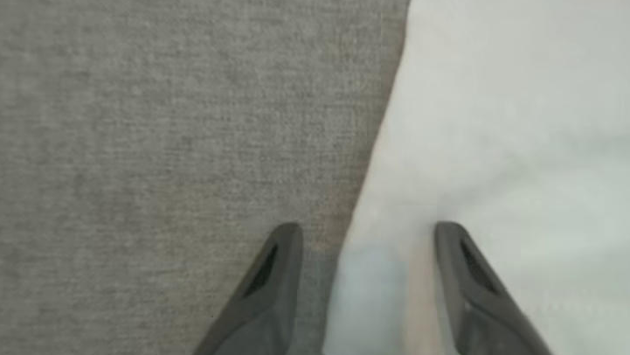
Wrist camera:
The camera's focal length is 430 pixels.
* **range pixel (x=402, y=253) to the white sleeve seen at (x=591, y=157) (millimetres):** 53
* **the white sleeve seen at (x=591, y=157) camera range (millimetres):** 96
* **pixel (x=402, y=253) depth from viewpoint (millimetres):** 97
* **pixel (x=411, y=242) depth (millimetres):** 97
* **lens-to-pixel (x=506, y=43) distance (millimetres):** 100
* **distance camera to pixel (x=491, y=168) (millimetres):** 95
